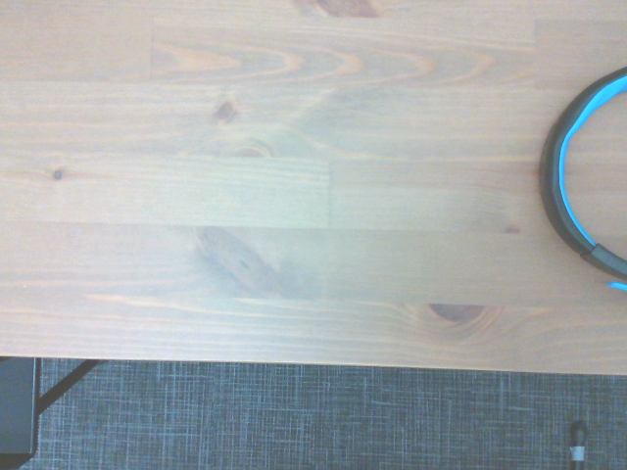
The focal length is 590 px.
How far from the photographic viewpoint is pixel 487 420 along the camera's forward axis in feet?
3.601

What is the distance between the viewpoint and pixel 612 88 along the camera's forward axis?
0.368m

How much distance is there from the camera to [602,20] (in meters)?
0.380

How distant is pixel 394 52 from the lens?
382 mm

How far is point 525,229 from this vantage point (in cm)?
37.3

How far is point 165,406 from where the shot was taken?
3.669ft

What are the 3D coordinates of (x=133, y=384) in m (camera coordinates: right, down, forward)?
(-0.340, 0.291, 1.124)

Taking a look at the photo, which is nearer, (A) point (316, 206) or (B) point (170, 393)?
(A) point (316, 206)

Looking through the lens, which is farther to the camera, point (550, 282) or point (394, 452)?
point (394, 452)

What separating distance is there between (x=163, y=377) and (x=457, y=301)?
34.26 inches

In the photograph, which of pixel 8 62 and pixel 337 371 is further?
pixel 337 371

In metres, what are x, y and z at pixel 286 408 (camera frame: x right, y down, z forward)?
(-0.053, 0.334, 1.109)

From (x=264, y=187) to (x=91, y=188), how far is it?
11.1 cm

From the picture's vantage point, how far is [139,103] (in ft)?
1.267

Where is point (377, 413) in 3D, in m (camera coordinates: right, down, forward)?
(0.116, 0.340, 1.102)

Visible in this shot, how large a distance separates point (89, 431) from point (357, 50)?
3.266ft

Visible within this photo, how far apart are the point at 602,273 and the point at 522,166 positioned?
0.082 metres

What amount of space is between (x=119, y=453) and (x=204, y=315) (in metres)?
0.875

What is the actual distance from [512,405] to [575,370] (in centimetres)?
79.4

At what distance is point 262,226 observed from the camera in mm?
379

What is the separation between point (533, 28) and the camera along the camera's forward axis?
0.381 metres
